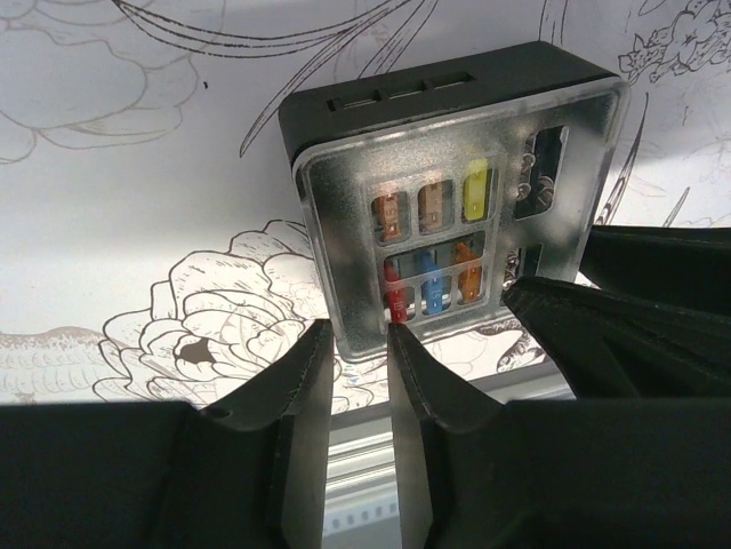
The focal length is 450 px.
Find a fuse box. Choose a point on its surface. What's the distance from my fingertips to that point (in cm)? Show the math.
Where the fingertips would meet: at (347, 330), depth ~ 15.0 cm
Fuse box: at (448, 177), depth ~ 11.6 cm
Ahead = object depth - fingertip depth = 11.6 - 15.0 = -3.4 cm
Right of the fingertips ~ 2.8 cm
Down from the fingertips ~ -4.3 cm
Distance = sqrt(ahead**2 + right**2 + down**2) = sqrt((-3.4)**2 + 2.8**2 + (-4.3)**2) = 6.2 cm
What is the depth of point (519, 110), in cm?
10.8
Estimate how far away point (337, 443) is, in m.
0.265
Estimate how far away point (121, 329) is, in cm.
16.6
